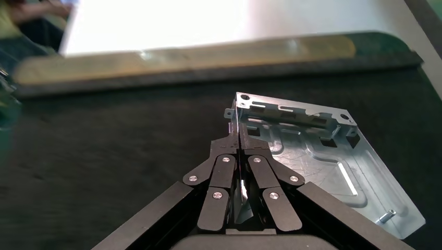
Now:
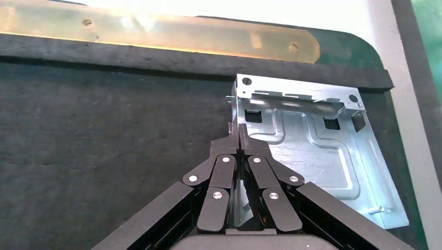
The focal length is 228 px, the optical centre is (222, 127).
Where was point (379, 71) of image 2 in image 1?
[407, 53]
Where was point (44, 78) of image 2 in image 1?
[168, 95]
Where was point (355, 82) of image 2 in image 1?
[389, 62]
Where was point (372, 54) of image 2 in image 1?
[399, 44]
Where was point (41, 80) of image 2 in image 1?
[167, 96]
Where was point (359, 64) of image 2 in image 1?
[389, 51]
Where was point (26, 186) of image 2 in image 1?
[174, 162]
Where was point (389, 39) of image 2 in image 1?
[411, 29]
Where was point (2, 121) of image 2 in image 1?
[150, 124]
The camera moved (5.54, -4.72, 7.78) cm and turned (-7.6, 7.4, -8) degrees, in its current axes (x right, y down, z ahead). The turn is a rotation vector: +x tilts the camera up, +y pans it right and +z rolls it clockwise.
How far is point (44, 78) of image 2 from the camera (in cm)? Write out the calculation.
In image 1: (168, 95)
Lens distortion: small
Corrected for the turn = (168, 95) rotated by (7.6, -7.4, 8) degrees = (141, 52)
Parallax in x = 141 - 44 = 97 px
Pixels from centre = 141 - 222 = -81 px
Depth = (focal length × move right - pixels from centre × move ahead) / parallax = (228 × 5.54 - (-81) × 7.78) / 97 = (1263.12 - (-630.18)) / 97 = 1893.3 / 97 = 19.5 cm
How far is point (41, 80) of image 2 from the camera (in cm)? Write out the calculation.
In image 1: (167, 96)
Lens distortion: small
Corrected for the turn = (167, 96) rotated by (7.6, -7.4, 8) degrees = (140, 52)
Parallax in x = 140 - 41 = 99 px
Pixels from centre = 140 - 222 = -82 px
Depth = (focal length × move right - pixels from centre × move ahead) / parallax = (228 × 5.54 - (-82) × 7.78) / 99 = (1263.12 - (-637.96)) / 99 = 1901.08 / 99 = 19.2 cm
